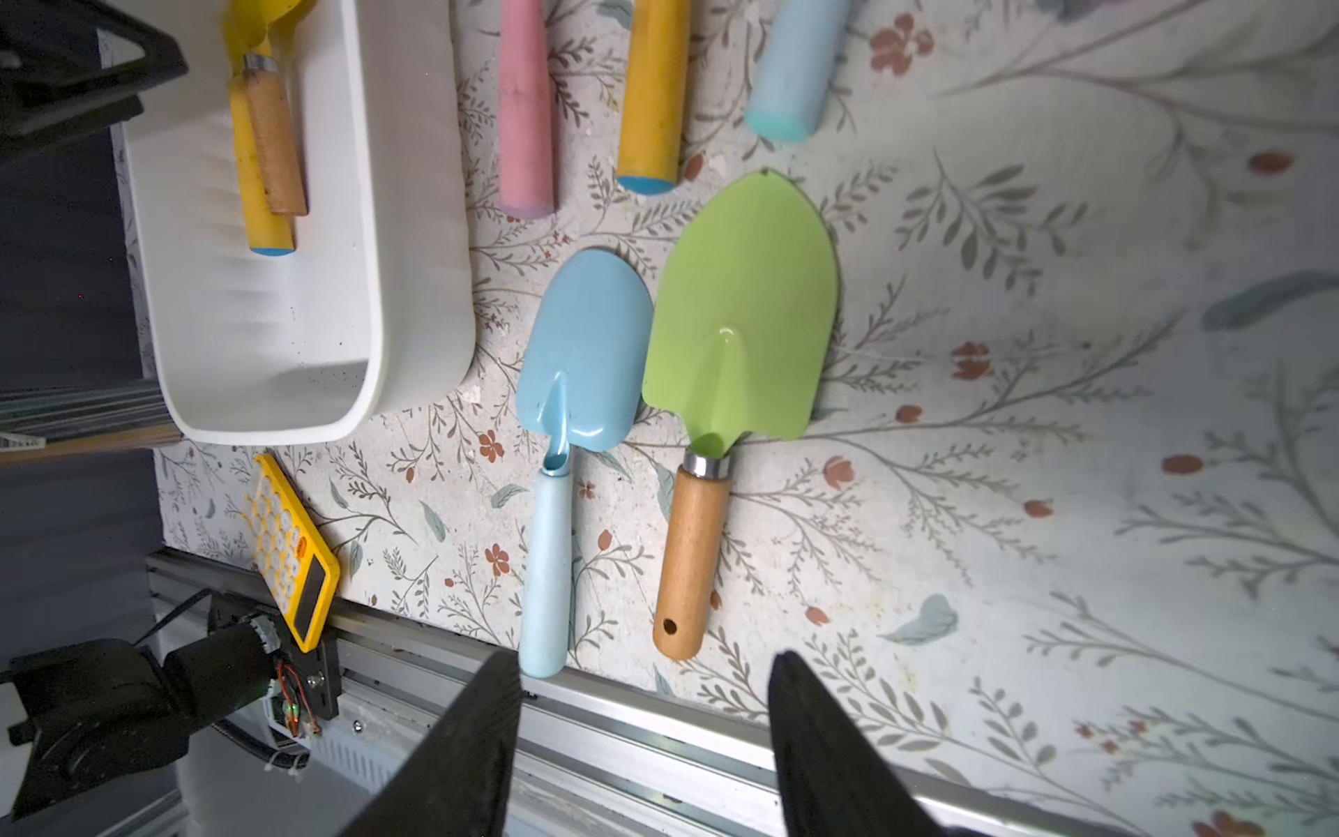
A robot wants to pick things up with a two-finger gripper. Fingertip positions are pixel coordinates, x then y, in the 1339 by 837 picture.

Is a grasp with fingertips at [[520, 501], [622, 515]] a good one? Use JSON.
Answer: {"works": true}

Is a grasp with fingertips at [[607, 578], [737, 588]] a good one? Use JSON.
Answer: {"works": false, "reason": "off_balance"}

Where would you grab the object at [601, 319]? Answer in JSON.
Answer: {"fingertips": [[662, 471], [762, 478]]}

